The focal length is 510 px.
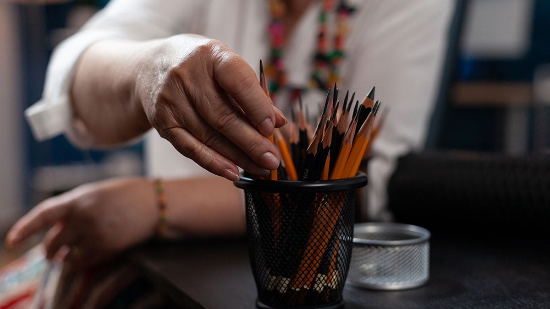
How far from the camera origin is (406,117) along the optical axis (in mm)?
970

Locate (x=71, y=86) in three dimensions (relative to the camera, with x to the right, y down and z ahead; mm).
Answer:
(-297, -100, 751)

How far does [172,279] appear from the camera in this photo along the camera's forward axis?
54 cm

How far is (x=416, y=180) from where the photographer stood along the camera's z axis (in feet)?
2.50

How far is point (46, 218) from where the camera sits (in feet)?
2.32

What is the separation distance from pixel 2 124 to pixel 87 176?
2.80 ft

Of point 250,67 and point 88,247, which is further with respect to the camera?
point 88,247

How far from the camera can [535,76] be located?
12.3 ft

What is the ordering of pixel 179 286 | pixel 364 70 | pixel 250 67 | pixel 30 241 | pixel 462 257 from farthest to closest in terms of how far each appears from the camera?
pixel 30 241 → pixel 364 70 → pixel 462 257 → pixel 179 286 → pixel 250 67

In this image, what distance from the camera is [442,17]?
1.05 metres

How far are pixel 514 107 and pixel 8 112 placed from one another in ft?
11.4

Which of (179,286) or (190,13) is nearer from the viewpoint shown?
(179,286)

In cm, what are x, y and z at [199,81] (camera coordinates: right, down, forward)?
(-6, -5, 38)

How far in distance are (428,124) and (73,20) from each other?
319cm

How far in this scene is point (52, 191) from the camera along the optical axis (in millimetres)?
2938

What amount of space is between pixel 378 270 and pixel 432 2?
71 cm

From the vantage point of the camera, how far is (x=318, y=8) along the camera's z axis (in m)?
1.03

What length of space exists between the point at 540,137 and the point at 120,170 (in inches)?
111

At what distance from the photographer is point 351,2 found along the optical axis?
1008 millimetres

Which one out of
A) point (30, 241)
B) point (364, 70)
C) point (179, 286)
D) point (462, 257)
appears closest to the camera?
point (179, 286)

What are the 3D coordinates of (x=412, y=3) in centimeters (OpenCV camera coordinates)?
(27, -30, 101)

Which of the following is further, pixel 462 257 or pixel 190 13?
pixel 190 13

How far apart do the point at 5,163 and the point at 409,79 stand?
3.47 m
